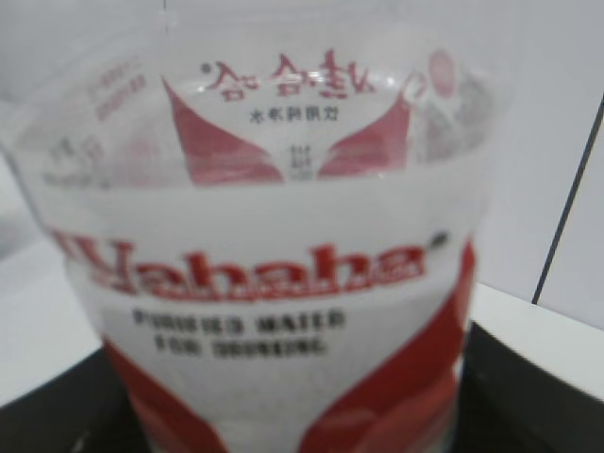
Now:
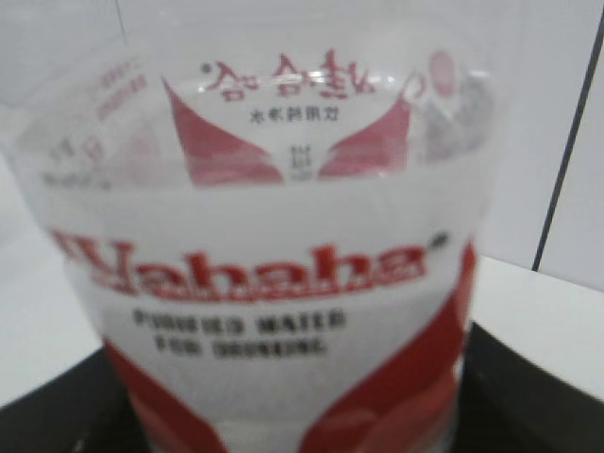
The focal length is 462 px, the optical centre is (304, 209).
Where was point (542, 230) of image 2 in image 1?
[543, 266]
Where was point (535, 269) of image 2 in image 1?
[535, 302]
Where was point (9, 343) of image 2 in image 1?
[55, 325]
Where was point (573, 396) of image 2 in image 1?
on the gripper
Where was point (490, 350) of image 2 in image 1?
on the gripper
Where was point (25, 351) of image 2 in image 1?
[69, 333]
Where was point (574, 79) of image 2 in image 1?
[579, 136]
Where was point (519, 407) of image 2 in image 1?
on the gripper
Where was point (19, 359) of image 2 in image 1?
[64, 340]
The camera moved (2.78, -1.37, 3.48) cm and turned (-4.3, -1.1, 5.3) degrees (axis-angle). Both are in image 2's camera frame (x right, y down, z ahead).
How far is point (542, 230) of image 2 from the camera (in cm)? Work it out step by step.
Match in image 1: (543, 266)
Lens distortion: small
Corrected for the turn = (543, 266) rotated by (4.3, 1.1, -5.3) degrees = (556, 209)
Parallax in y = 209 − 230 = -21 px
Pixels from centre = 209 − 209 = 0 px
Depth = (focal length × move down − pixels from centre × move ahead) / parallax = (462 × (-1.37) − 0 × 3.48) / (-21) = (-632.94 − 0) / (-21) = -632.94 / (-21) = 30.1 cm
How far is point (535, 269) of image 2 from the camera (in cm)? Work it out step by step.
Match in image 1: (535, 302)
Lens distortion: small
Corrected for the turn = (535, 302) rotated by (4.3, 1.1, -5.3) degrees = (550, 245)
Parallax in y = 245 − 269 = -24 px
Pixels from centre = 245 − 209 = 36 px
Depth = (focal length × move down − pixels from centre × move ahead) / parallax = (462 × (-1.37) − 36 × 3.48) / (-24) = (-632.94 − 125.28) / (-24) = -758.22 / (-24) = 31.6 cm
